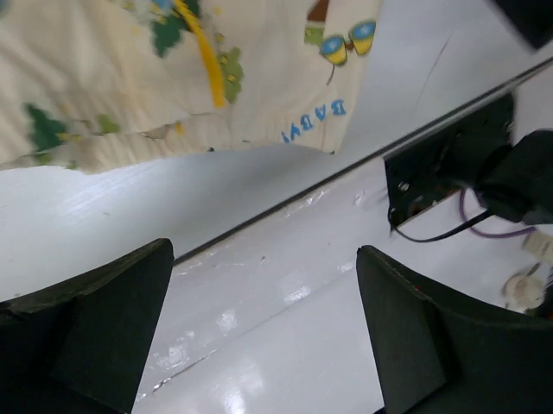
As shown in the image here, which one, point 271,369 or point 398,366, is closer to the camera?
point 398,366

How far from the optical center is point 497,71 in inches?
15.79

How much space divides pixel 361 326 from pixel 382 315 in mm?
462

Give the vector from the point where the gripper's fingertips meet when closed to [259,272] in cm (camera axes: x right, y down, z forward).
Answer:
(-1.3, 5.4, 23.6)

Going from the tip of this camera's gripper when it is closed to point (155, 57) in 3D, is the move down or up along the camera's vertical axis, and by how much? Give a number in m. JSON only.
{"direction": "up", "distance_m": 0.111}

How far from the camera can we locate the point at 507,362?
0.053 m

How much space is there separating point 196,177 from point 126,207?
0.065m

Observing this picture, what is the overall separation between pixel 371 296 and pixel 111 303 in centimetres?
8.7

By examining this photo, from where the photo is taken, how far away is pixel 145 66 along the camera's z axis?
210 mm

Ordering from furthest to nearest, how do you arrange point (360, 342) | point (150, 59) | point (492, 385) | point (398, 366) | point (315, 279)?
1. point (360, 342)
2. point (315, 279)
3. point (150, 59)
4. point (398, 366)
5. point (492, 385)

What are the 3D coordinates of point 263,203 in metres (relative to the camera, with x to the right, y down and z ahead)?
(-0.014, -0.006, 0.349)

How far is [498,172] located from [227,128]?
0.265 metres

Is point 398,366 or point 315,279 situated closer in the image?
point 398,366

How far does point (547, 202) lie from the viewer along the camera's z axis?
0.300 m

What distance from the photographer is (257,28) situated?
0.226m

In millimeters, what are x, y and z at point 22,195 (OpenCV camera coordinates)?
(-192, -11, 253)

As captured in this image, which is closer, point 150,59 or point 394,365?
point 394,365

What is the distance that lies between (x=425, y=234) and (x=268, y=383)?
320 mm

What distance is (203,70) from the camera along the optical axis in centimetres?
22.0

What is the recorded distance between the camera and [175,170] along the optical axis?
0.965 feet

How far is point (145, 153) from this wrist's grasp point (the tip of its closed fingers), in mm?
148

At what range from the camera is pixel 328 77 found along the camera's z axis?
0.270m

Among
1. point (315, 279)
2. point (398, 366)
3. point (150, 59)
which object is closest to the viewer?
point (398, 366)

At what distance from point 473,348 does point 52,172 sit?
0.287 metres

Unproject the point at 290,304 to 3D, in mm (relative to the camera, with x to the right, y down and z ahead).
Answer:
(18, 121, 437)

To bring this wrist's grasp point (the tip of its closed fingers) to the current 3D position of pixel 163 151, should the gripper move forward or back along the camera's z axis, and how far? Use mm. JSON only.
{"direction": "forward", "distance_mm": 105}

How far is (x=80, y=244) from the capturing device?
0.949ft
